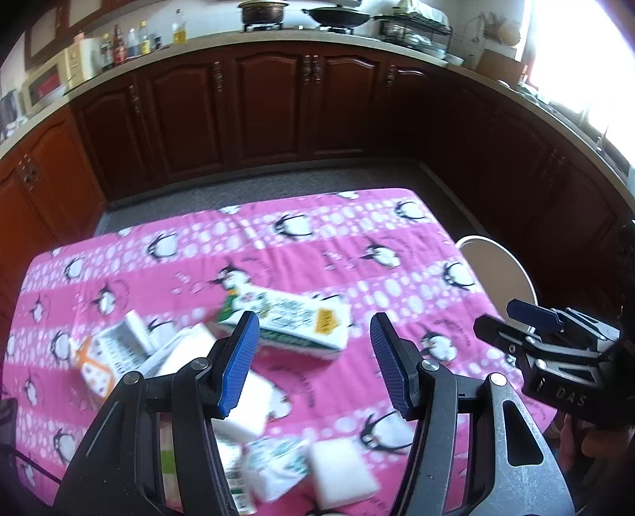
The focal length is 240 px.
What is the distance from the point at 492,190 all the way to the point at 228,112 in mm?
1362

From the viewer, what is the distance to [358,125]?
1.199m

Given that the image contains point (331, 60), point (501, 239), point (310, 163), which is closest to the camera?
point (331, 60)

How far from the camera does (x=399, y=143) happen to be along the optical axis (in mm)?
1366

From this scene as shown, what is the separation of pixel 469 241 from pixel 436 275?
259 mm

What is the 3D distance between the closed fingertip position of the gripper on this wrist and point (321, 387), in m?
0.122

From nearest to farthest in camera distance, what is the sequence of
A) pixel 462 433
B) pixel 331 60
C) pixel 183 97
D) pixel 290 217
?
pixel 462 433
pixel 290 217
pixel 183 97
pixel 331 60

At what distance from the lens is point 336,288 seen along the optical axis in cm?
28.5

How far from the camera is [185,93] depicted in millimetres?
788

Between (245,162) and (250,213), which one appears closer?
(250,213)

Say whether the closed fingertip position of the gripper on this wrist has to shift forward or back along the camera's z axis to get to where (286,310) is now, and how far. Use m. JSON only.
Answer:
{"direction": "forward", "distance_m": 0.092}

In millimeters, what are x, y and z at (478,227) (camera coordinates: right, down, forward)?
(924, -181, 1146)

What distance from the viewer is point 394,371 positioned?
0.262 feet

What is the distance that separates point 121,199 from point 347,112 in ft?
4.409

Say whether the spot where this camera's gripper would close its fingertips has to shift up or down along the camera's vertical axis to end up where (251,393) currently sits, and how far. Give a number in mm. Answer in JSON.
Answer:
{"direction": "down", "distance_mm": 72}

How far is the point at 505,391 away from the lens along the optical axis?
54 millimetres

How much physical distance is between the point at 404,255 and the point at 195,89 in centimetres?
109.5

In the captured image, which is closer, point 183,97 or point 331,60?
point 183,97

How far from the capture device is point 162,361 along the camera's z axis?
0.587 ft

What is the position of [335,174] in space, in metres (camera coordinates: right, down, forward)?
(0.122, -0.503, 1.383)

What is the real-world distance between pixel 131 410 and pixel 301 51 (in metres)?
1.228

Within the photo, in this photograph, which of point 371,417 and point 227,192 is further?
point 227,192

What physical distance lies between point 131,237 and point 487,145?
56.63 inches

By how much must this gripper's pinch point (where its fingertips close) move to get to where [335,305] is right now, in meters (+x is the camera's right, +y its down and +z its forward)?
(0.020, 0.009, 0.100)

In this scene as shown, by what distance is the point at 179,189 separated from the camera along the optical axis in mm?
1176

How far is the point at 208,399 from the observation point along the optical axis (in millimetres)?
63

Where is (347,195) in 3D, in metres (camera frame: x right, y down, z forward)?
(0.054, -0.108, 0.396)
